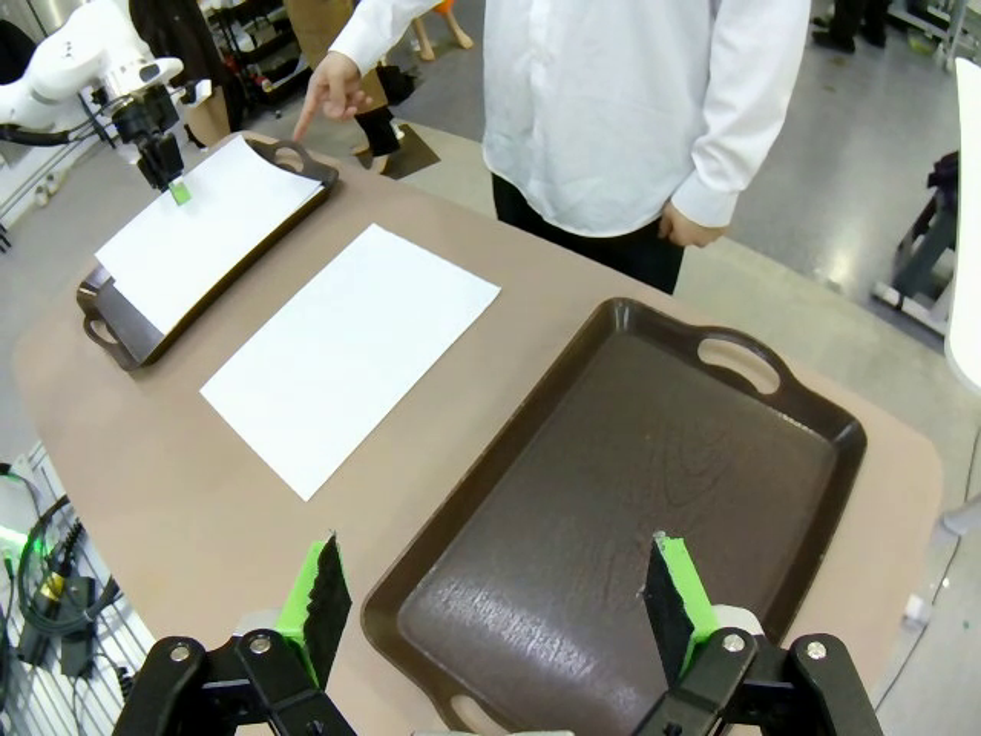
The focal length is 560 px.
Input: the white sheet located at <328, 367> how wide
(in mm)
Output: Around 306 mm across.
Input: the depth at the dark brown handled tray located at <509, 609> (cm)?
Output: It's roughly 42.6 cm from the lens.
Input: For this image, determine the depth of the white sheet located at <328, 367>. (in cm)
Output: Approximately 60.8 cm.
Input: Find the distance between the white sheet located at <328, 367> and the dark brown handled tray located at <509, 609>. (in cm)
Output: Roughly 33.3 cm in a straight line.
